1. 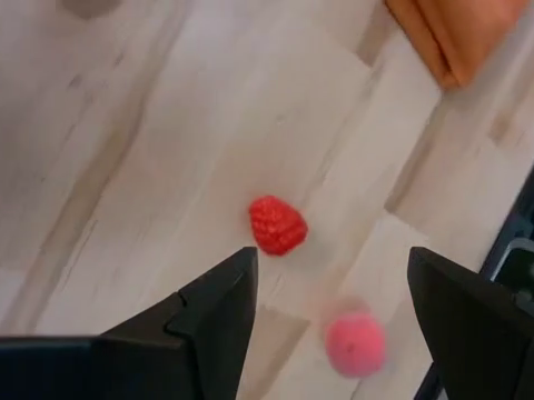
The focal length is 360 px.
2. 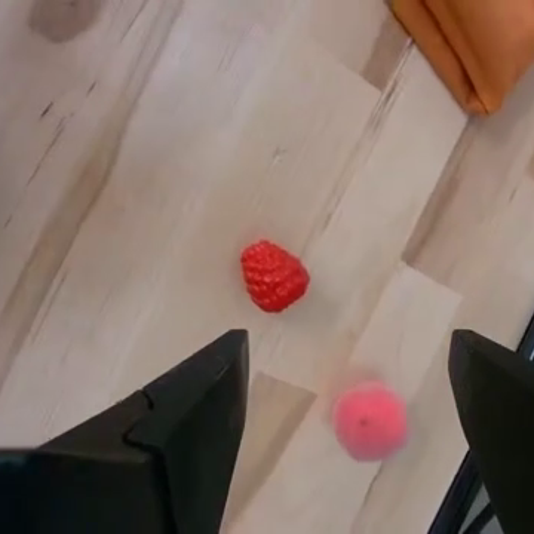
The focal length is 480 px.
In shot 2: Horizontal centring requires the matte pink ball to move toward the left.
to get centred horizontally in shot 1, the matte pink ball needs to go left.
